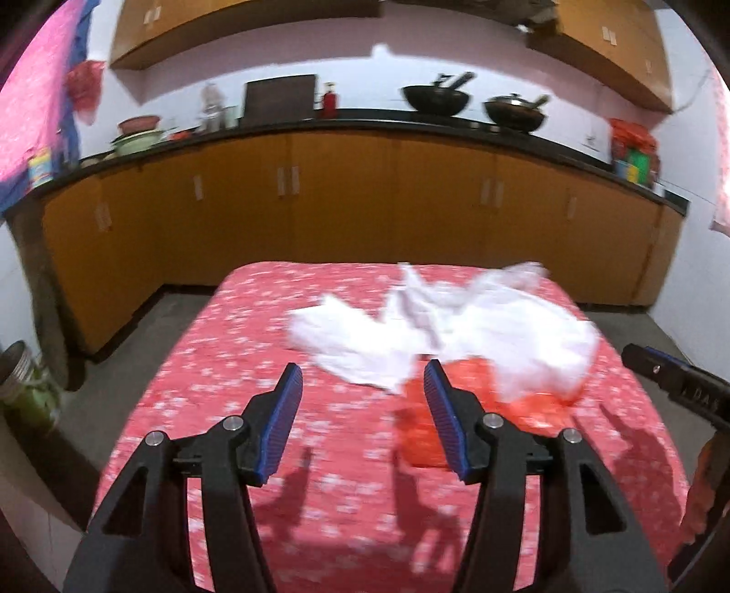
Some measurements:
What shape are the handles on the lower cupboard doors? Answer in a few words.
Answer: thin upright bars
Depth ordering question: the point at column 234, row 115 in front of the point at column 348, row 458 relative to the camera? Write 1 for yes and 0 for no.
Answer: 0
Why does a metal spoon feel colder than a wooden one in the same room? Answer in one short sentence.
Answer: Metal conducts heat away from your hand faster than wood does.
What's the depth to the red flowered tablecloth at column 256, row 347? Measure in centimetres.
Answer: 26.4
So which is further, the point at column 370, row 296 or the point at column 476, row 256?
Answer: point at column 476, row 256
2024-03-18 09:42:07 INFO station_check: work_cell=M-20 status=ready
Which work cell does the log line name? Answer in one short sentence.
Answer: The log line names work cell M-20.
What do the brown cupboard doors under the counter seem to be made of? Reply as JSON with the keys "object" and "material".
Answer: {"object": "cupboard doors", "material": "wood"}
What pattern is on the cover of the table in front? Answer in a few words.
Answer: white flowers on red
